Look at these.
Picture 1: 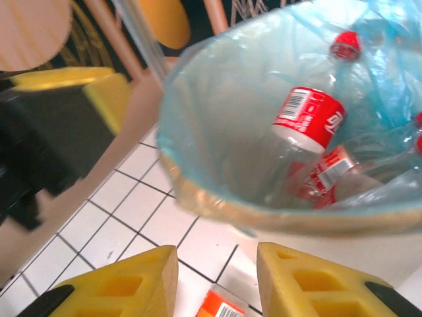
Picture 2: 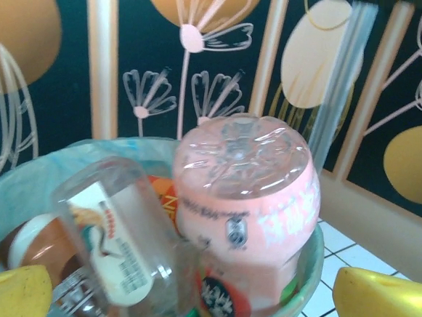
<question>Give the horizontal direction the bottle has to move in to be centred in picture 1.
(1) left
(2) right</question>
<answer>(1)</answer>
